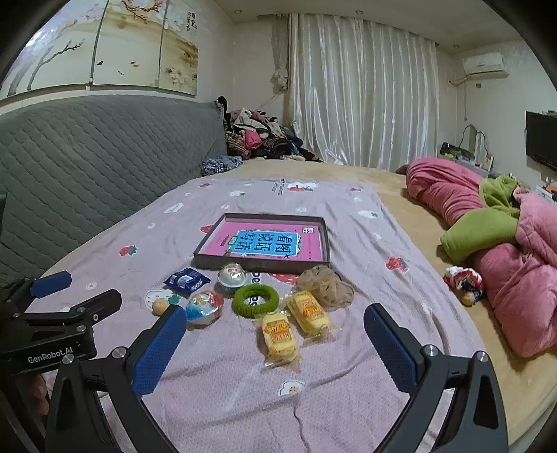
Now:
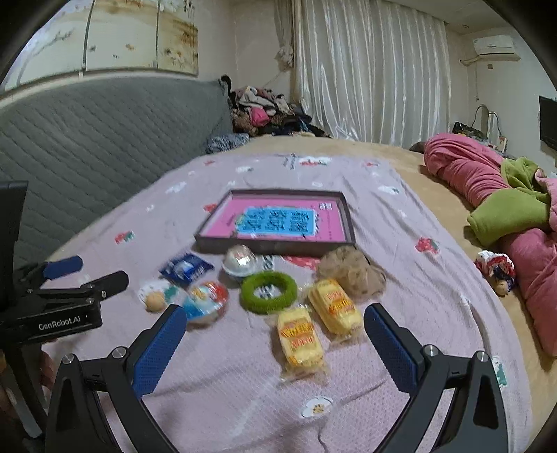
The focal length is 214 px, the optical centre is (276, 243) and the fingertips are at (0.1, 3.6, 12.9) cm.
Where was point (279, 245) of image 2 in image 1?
[265, 263]
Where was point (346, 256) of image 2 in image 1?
[319, 272]
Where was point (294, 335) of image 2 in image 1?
[274, 331]
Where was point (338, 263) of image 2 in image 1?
[313, 278]
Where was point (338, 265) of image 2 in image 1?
[312, 280]
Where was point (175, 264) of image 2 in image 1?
[177, 276]
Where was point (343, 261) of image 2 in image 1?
[317, 277]
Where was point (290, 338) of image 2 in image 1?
[271, 334]
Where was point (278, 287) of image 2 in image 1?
[263, 297]
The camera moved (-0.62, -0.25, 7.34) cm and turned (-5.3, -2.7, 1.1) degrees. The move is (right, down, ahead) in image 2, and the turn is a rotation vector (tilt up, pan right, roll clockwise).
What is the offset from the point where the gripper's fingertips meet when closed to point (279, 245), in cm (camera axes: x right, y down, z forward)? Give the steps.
In image 1: (265, 263)
Lens distortion: small
With the camera's turn undone = (265, 263) rotated by (5.3, 2.7, -1.1) degrees = (275, 243)
Shift in x = 275 - 279 = -4 px, too small to triangulate
Depth by eye ~ 37.5 cm
Right of the camera = (x - centre x) * depth / focal length = (279 - 276) * 37.5 / 214 = 0.5 cm
Down from the camera = (y - centre y) * depth / focal length = (245 - 243) * 37.5 / 214 = 0.4 cm
From the fingertips = (right, down, depth) - fingertips = (0.5, 0.4, 37.5) - (0.1, 3.6, 12.9) = (0.4, -3.2, 24.6) cm
Between the fingers? no
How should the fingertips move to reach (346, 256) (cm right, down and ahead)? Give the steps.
In image 1: (319, 272)
Lens distortion: too large to triangulate
Depth by eye ~ 29.8 cm
Right of the camera ~ 10.1 cm
Down from the camera ~ 1.8 cm
From the fingertips = (right, down, depth) - fingertips = (10.1, 1.8, 29.8) - (0.1, 3.6, 12.9) = (10.0, -1.8, 16.9) cm
Between the fingers? no
